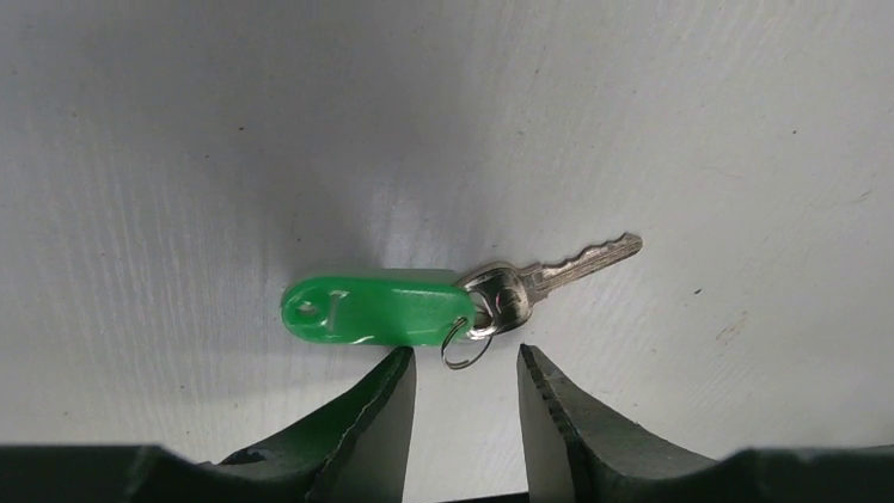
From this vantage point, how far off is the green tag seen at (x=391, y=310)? 5.1 inches
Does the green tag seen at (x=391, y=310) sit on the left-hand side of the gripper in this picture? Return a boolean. True
